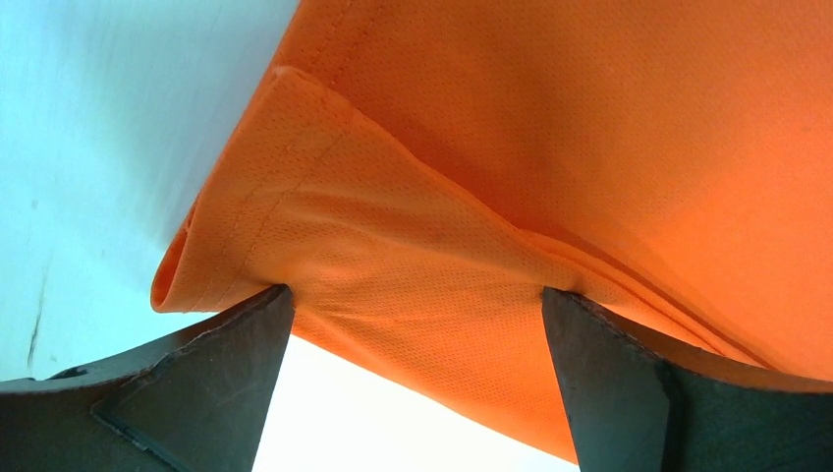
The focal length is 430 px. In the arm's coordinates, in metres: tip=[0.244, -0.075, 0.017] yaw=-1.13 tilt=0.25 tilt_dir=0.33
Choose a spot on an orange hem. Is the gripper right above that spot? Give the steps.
Orange hem: at (414, 285)
Spot straight below the gripper: (417, 291)
Gap right in the picture ≈ -0.001 m
Gap up in the picture ≈ 0.007 m
Picture right, in the arm's axes = (cos(yaw), sin(yaw)) = (cos(-1.13), sin(-1.13)) = (0.427, -0.904)
Picture up, in the arm's axes = (-sin(yaw), cos(yaw)) = (0.904, 0.427)
Move = gap right × picture right + gap up × picture up = -0.001 × (0.427, -0.904) + 0.007 × (0.904, 0.427) = (0.006, 0.004) m
Target = tip + move = (0.244, -0.075) + (0.006, 0.004) = (0.250, -0.071) m
Distance to move = √(0.006² + 0.004²) = 0.007 m
Lined up (within 0.02 m)? 0.007 < 0.02, so yes
